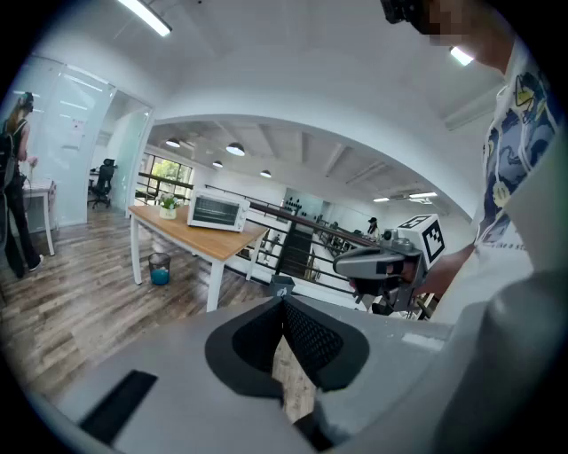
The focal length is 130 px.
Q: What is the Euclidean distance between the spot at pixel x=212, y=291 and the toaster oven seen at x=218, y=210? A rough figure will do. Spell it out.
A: fifty-eight centimetres
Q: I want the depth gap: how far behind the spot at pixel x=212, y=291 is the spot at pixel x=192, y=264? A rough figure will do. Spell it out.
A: ninety-five centimetres
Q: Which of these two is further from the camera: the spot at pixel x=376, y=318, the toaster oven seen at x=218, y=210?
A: the toaster oven seen at x=218, y=210
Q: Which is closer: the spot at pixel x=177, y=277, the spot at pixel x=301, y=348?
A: the spot at pixel x=301, y=348
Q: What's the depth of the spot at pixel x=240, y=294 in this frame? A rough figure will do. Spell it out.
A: one hundred fifty-one centimetres
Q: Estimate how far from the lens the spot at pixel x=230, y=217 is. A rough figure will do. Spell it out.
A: one hundred three centimetres
